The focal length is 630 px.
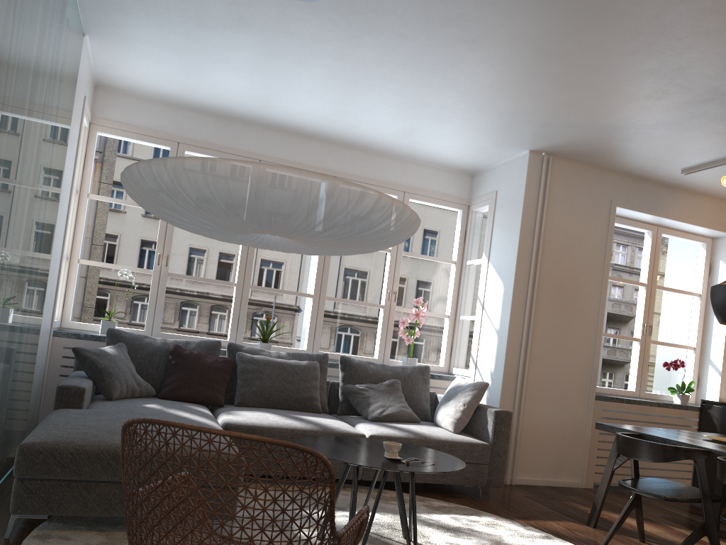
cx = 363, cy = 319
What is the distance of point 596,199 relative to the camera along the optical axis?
5.50 metres

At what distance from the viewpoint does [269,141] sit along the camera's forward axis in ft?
18.0

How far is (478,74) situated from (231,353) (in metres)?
2.65

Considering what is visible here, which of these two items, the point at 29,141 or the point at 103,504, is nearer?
the point at 103,504

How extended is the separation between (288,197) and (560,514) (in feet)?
10.2

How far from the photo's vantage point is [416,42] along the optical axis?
3.68 meters

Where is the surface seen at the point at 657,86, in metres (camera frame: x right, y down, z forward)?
(1.80, -1.43, 3.84)

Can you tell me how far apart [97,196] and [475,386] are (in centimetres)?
335

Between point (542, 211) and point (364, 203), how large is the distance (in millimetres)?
3118

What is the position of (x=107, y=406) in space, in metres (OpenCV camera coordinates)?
(-1.53, 0.52, 3.75)

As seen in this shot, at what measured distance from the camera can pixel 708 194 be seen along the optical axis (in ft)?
19.1

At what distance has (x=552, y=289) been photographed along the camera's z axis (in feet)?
17.6

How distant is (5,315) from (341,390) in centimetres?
263

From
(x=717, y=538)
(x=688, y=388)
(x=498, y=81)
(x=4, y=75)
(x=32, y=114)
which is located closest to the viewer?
(x=4, y=75)

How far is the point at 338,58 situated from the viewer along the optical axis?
4.02 meters

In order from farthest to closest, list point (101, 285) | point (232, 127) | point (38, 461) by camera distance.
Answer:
point (101, 285), point (232, 127), point (38, 461)

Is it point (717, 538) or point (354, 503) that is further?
point (717, 538)

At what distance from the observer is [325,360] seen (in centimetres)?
507

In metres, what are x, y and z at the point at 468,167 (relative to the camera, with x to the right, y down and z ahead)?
(1.00, -1.45, 5.95)

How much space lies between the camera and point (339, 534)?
1.81 m

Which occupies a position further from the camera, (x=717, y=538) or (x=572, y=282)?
(x=572, y=282)

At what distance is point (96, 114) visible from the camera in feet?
16.5

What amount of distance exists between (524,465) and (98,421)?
348 centimetres
